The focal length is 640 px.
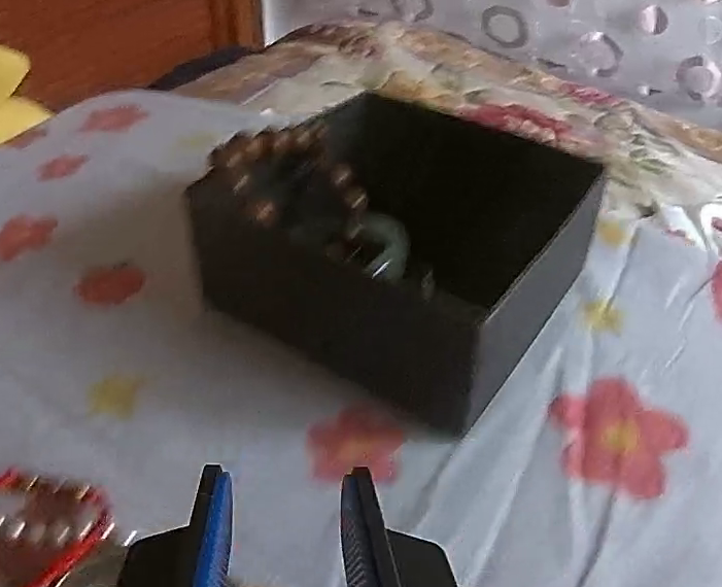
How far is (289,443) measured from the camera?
0.21 meters

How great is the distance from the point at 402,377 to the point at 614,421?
8.5cm

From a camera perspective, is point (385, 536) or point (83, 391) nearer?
point (385, 536)

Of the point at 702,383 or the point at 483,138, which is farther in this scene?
the point at 483,138

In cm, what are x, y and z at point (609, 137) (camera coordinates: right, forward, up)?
(46.3, 109.0, 29.0)

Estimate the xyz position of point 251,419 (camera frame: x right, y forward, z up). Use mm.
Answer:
(-38, 220, -45)

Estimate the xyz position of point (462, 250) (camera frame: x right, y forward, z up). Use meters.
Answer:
(0.049, 0.304, 0.021)

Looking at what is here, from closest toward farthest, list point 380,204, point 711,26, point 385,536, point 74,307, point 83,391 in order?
point 385,536 < point 83,391 < point 74,307 < point 380,204 < point 711,26

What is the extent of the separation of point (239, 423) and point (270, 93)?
0.93 m

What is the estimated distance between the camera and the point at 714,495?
19.6cm

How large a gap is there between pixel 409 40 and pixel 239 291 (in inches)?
47.85

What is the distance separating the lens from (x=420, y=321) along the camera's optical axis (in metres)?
0.19

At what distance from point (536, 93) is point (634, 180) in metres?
0.36

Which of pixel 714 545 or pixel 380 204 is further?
pixel 380 204

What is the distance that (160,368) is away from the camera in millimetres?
238

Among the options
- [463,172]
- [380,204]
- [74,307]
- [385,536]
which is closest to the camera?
[385,536]

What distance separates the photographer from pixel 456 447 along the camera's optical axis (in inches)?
8.39

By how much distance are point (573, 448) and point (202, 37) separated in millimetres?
1277

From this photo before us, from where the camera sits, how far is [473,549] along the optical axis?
182 millimetres

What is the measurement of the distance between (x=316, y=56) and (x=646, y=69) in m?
1.18

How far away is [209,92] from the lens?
3.497ft

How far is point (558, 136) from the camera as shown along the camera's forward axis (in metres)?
1.07

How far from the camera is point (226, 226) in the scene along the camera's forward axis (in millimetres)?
226
